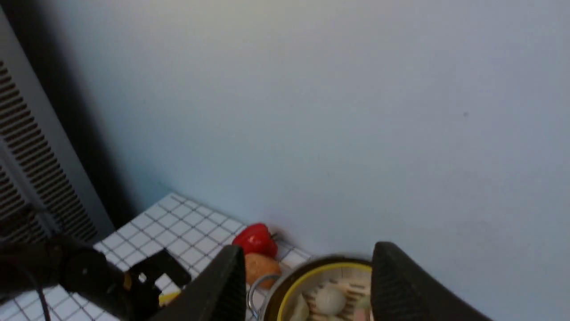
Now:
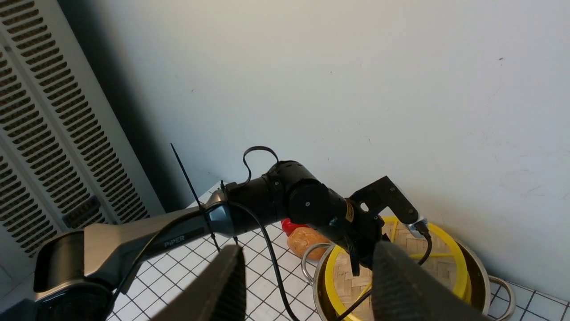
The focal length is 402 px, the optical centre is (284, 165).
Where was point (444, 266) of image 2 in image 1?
out of view
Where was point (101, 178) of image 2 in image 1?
[39, 184]
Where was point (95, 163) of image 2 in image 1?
[32, 168]
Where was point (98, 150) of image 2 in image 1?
[36, 153]
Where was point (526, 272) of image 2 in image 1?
out of view
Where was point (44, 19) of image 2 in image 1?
out of view
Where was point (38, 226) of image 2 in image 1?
out of view
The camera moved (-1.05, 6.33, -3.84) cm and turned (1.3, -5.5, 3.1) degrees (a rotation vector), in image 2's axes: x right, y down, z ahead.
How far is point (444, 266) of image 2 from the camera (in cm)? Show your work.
Same point in image 1: out of view, so can't triangulate
Depth ≈ 56.6 cm
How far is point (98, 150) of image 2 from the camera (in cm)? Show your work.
Same point in image 1: (36, 153)
Lens distortion: small
With the camera's turn undone = (36, 153) rotated by (-1.3, 5.5, -3.1) degrees = (86, 174)
Shift in y = 174 - 150 = 24 px
Pixels from centre = 174 - 165 = 9 px
Depth = (focal length * move down - pixels from centre * move ahead) / shift = (402 * 6.33 - 9 * (-3.84)) / 24 = (2544.66 - (-34.56)) / 24 = 2579.22 / 24 = 107.5 cm
